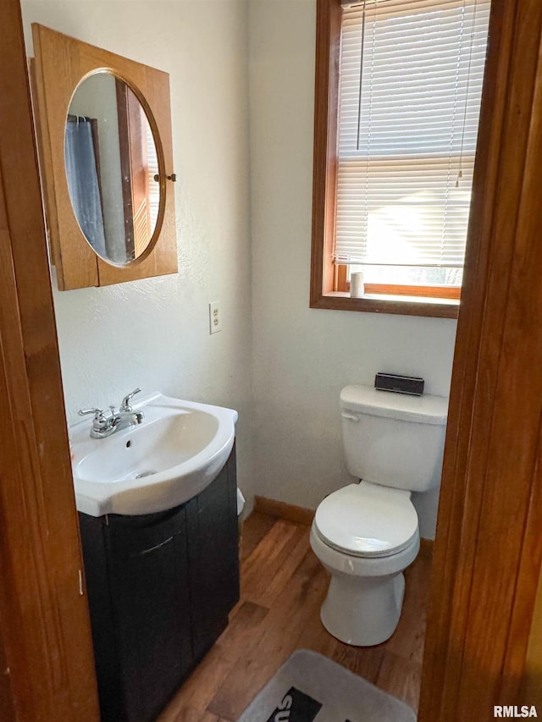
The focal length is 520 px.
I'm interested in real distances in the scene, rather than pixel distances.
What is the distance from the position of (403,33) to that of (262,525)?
2.16m

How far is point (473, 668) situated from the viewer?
0.66 metres

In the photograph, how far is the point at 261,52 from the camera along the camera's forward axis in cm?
207

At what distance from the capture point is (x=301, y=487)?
2.49 m

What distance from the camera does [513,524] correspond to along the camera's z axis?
1.94ft

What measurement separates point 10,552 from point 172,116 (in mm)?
1473

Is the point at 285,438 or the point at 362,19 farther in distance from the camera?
the point at 285,438

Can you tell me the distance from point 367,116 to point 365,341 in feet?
2.91

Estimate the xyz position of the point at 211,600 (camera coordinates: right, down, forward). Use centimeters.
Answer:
(-20, 79, 171)

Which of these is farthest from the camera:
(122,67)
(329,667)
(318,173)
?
(318,173)

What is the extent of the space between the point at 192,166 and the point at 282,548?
1667mm

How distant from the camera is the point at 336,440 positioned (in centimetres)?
234

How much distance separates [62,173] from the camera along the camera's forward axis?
4.21 feet

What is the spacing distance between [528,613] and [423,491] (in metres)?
1.48

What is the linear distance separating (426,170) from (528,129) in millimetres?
1586

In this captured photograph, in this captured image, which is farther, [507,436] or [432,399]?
[432,399]

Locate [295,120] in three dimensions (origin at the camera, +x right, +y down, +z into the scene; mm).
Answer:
(97, -966, 2082)

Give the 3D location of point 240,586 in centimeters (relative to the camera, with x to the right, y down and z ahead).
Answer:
(-12, 92, 212)

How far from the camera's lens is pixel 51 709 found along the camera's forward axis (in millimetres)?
825

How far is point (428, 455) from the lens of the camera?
76.7 inches

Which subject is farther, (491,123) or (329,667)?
(329,667)

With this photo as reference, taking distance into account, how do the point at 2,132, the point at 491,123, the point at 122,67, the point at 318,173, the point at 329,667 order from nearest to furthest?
1. the point at 491,123
2. the point at 2,132
3. the point at 122,67
4. the point at 329,667
5. the point at 318,173

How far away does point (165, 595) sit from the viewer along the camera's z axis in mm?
1456
